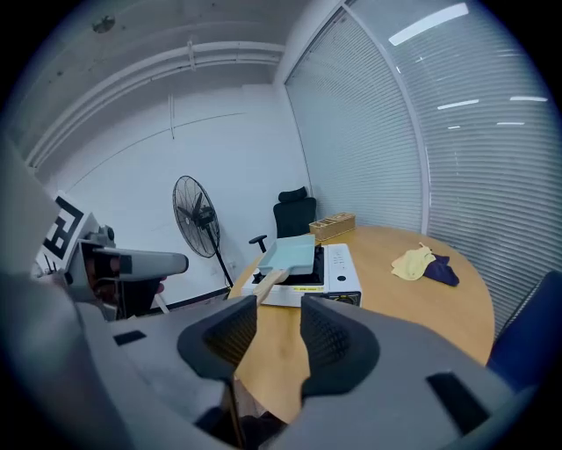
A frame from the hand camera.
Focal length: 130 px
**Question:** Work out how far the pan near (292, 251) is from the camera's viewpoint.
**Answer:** The z-distance from the camera to the pan near (292, 251) is 45.4cm.

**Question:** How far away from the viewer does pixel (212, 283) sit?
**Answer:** The camera sees pixel (212, 283) at a depth of 143.1cm.

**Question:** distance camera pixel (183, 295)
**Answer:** The distance between the lens and pixel (183, 295) is 133.2cm.

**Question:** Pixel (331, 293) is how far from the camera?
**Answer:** Along the camera's viewing axis, pixel (331, 293) is 26.7cm out.

